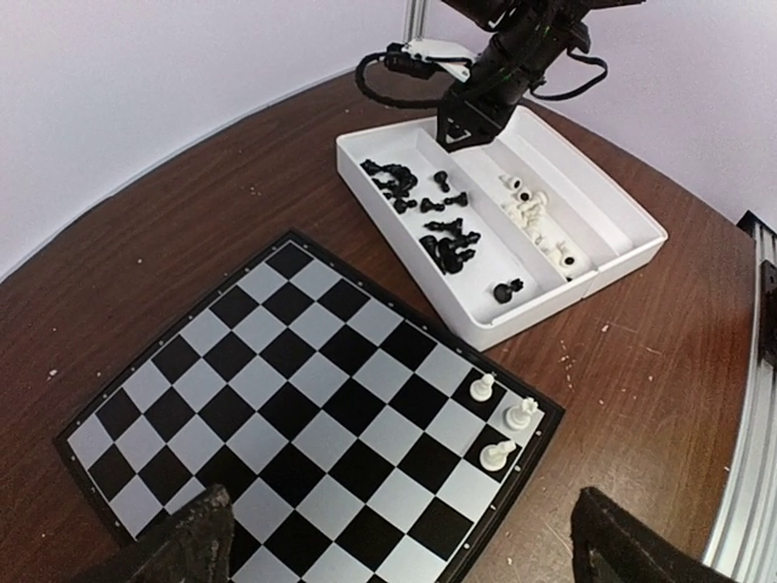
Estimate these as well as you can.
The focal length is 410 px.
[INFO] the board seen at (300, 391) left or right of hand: Left
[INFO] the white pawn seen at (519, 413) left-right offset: Right 80 mm
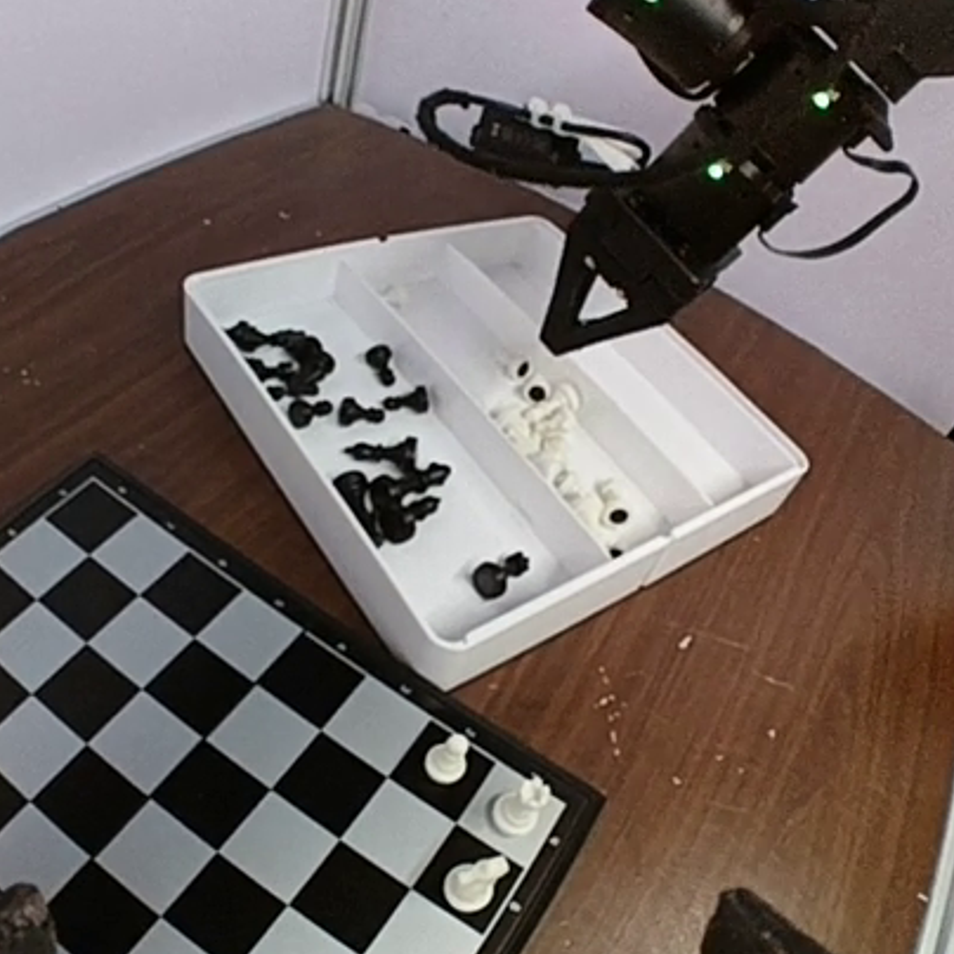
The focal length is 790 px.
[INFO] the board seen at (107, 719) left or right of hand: Left
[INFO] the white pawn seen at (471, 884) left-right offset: Right 31 mm
